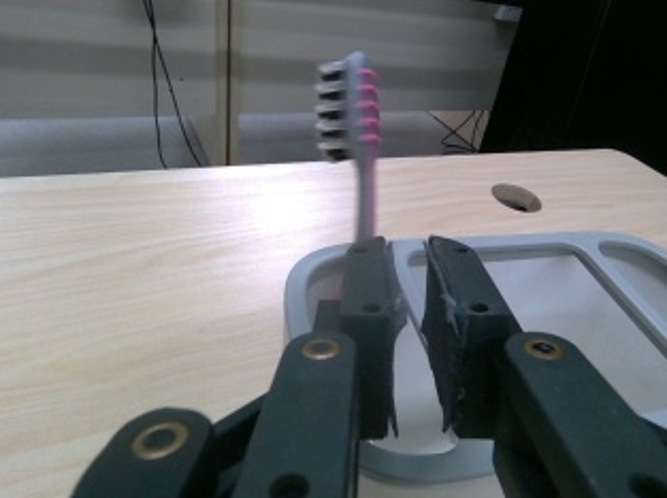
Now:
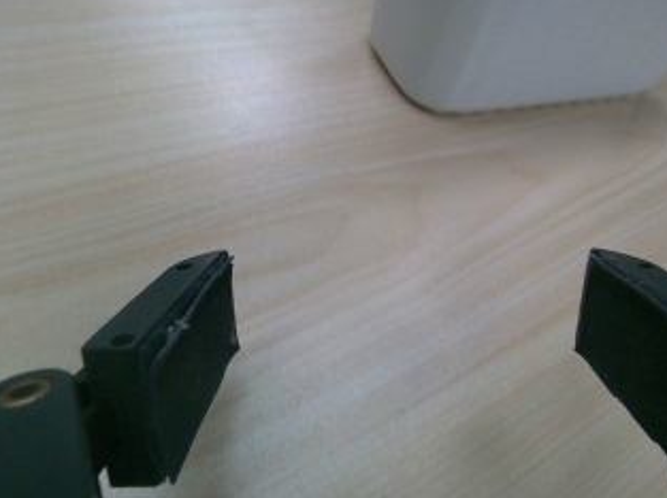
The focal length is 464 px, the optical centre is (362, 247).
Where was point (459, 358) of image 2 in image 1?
out of view
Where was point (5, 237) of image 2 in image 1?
out of view
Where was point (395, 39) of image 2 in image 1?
out of view
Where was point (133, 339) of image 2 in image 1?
on the gripper
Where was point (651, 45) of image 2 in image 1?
out of view
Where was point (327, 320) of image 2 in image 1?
out of view
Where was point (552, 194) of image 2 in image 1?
out of view
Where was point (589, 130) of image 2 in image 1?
out of view
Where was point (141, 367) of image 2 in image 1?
on the gripper
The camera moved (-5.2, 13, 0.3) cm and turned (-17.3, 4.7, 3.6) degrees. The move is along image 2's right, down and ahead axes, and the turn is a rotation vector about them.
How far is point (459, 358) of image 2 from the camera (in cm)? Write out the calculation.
In image 1: out of view, so can't triangulate
Depth by eye ≈ 13.1 cm
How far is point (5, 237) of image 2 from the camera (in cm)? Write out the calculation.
In image 1: out of view, so can't triangulate
Depth by eye ≈ 12.4 cm
